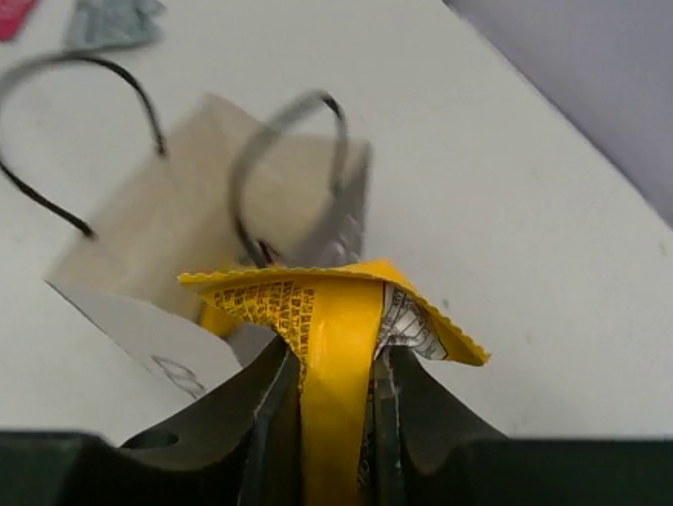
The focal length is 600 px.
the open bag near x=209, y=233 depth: 0.37 m.
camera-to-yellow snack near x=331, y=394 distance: 0.11 m.
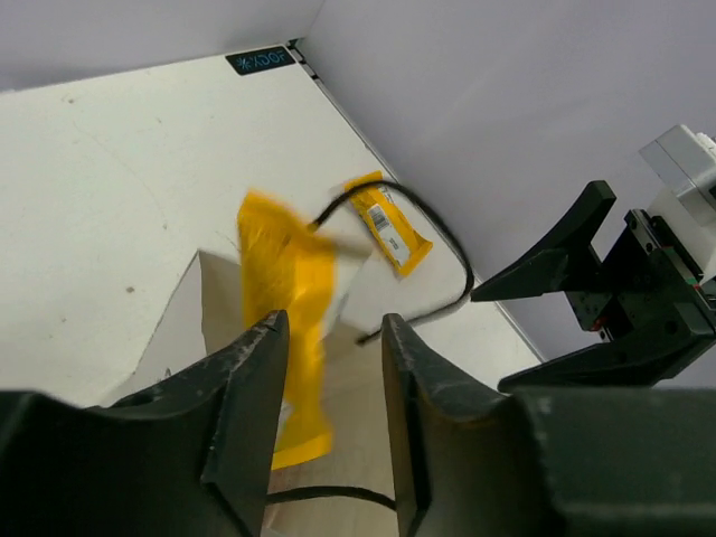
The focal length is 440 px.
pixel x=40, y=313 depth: 0.34 m.
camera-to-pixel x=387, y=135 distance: 0.67 m.
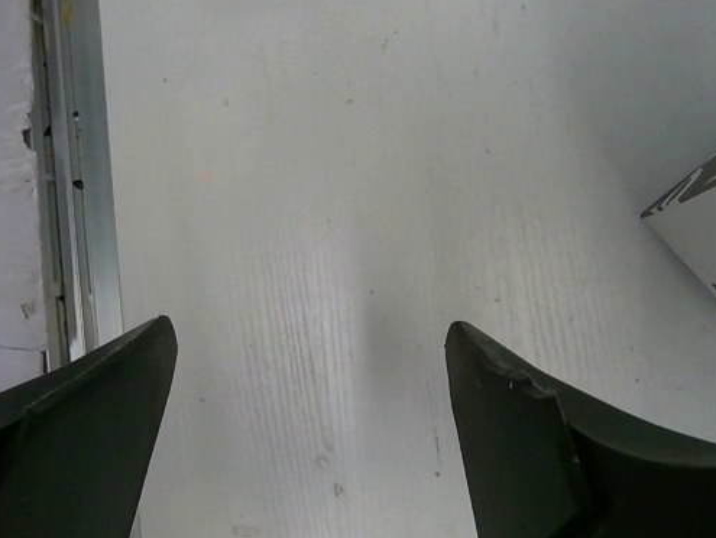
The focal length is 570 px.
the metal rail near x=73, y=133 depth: 0.31 m.
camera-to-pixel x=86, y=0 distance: 0.31 m.
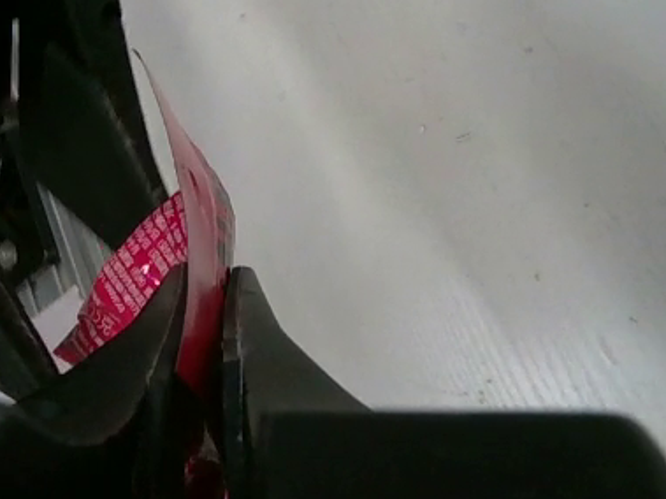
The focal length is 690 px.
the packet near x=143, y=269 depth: 0.16 m.
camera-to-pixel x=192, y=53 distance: 0.38 m.
